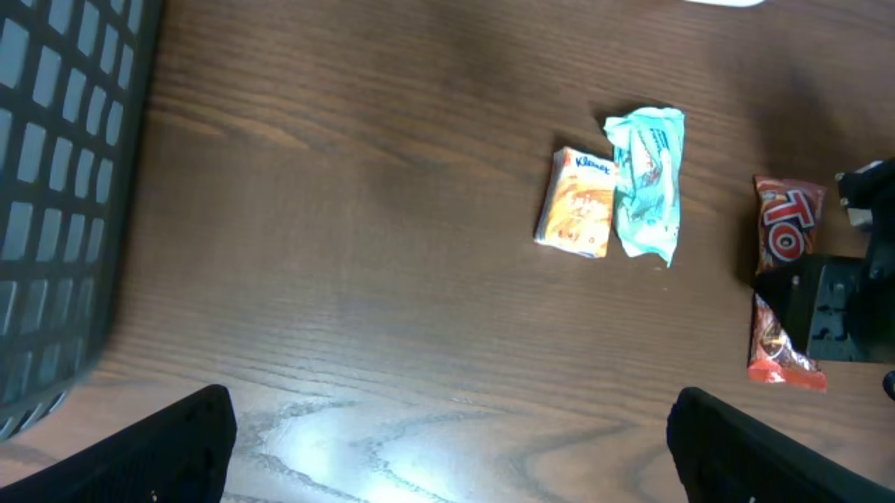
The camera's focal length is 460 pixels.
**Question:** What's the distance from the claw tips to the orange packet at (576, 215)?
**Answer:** The fingertips are 262 millimeters from the orange packet at (576, 215).

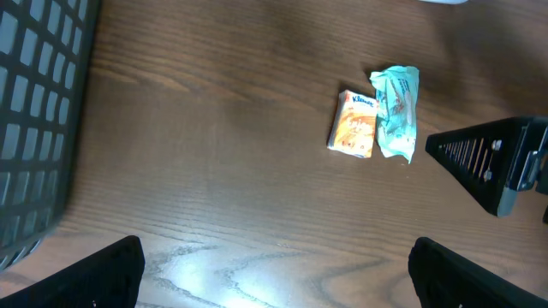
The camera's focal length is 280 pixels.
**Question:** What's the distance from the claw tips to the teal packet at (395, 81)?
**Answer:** The fingertips are 308 millimeters from the teal packet at (395, 81).

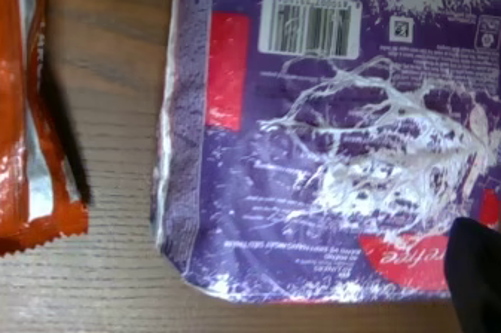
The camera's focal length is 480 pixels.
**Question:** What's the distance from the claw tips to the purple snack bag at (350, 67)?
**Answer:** The fingertips are 88 millimeters from the purple snack bag at (350, 67).

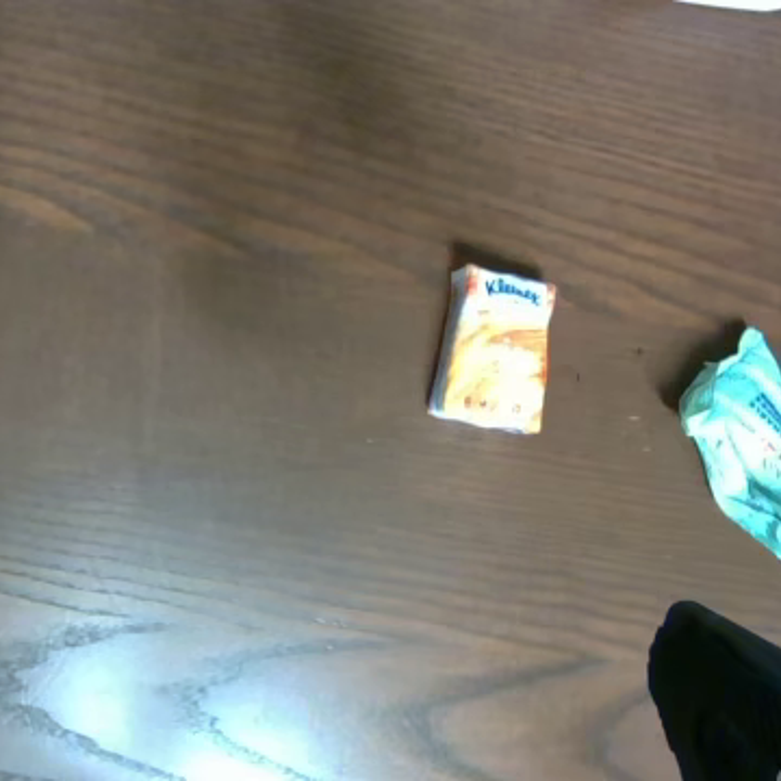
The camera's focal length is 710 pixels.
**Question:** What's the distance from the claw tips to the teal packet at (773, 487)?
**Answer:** The fingertips are 340 millimeters from the teal packet at (773, 487).

